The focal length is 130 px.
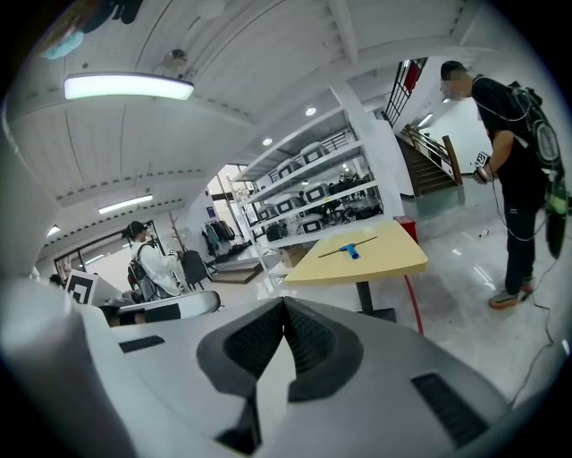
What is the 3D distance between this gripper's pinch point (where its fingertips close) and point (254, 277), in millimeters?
2910

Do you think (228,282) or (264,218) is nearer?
(264,218)

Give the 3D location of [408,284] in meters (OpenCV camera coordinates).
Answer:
(1.187, 0.492, 1.007)

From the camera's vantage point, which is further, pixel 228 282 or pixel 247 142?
pixel 228 282

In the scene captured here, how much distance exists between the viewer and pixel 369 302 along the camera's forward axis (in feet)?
2.428

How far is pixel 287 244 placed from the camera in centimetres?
194.5

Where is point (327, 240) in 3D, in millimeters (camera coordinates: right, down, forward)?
(315, 53, 1022)

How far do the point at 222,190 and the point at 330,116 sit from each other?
5608mm

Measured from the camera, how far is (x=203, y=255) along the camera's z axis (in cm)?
427.7

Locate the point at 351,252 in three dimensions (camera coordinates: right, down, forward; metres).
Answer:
(0.298, 0.089, 0.585)

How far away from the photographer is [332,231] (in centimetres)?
161.4

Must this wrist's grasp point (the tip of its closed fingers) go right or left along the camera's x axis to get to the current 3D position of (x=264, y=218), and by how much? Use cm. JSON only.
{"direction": "left", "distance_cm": 37.5}

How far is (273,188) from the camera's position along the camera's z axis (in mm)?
1768

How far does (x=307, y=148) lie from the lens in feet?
4.751

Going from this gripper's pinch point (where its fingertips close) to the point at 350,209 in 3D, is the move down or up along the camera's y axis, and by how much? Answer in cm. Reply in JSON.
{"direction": "up", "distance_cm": 36.1}

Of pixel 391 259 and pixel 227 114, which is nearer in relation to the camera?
pixel 391 259

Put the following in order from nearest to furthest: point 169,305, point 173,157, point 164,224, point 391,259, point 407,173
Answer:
point 169,305
point 391,259
point 173,157
point 407,173
point 164,224

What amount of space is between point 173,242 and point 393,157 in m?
6.655

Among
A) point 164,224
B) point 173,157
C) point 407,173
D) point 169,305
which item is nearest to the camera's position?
point 169,305

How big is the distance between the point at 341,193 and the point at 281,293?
1.517 m

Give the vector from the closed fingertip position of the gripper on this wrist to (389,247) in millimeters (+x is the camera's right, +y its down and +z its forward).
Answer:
(462, 9, 411)

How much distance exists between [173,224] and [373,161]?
256.3 cm

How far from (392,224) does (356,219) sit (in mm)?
920

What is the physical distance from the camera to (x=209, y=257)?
4.472 metres

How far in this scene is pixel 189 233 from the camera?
405.3cm

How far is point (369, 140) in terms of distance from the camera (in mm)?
1325

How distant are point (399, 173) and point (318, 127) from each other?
2810mm
